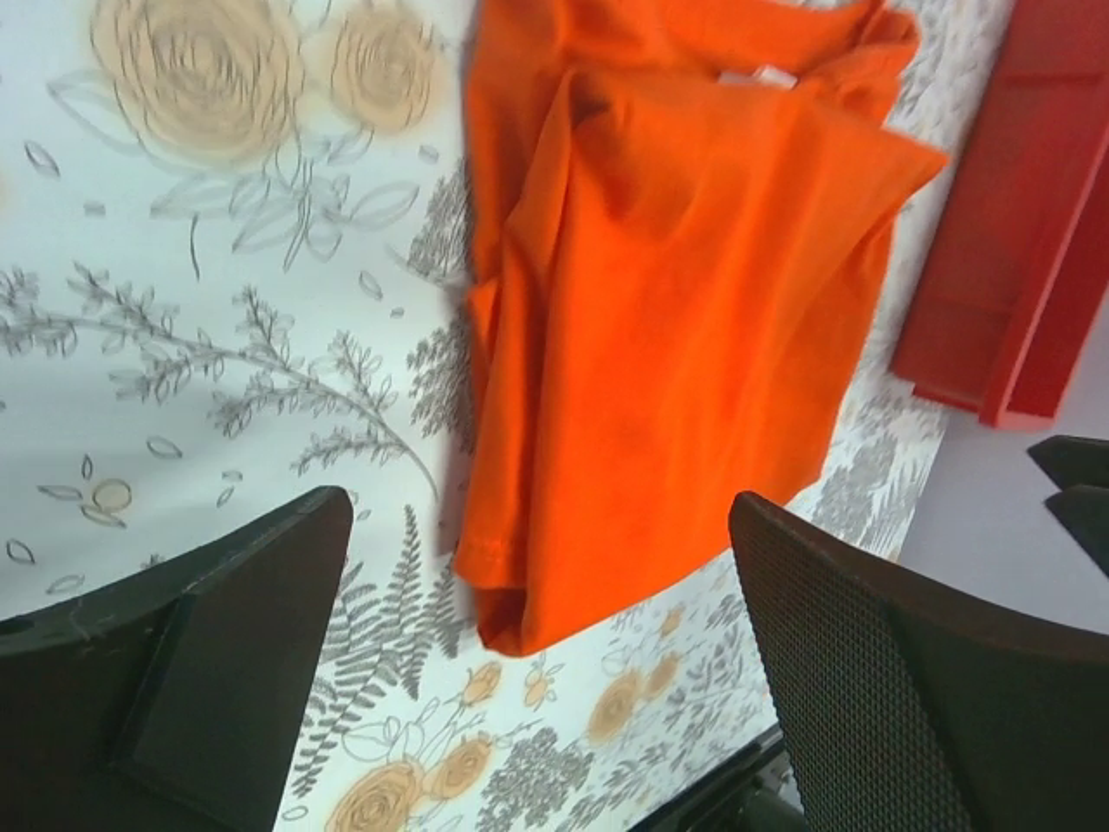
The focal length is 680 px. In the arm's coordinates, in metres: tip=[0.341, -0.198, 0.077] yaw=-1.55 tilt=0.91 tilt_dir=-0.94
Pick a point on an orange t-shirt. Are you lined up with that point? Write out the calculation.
Orange t-shirt: pixel (683, 233)
Where the gripper would land, going straight down: (373, 424)
Error right in the picture ≈ 0.092 m
Error up in the picture ≈ 0.047 m
Picture right, in the arm's axes = (cos(yaw), sin(yaw)) = (cos(-1.55), sin(-1.55)) = (0.021, -1.000)
Picture up, in the arm's axes = (-sin(yaw), cos(yaw)) = (1.000, 0.021)
Move = error right · picture right + error up · picture up = 0.092 · (0.021, -1.000) + 0.047 · (1.000, 0.021) = (0.049, -0.091) m
Target = tip + move = (0.341, -0.198) + (0.049, -0.091) = (0.390, -0.289) m
Length of the move = √(0.049² + (-0.091)²) = 0.103 m
Lined up (within 0.02 m)? 0.103 ≥ 0.02, so no
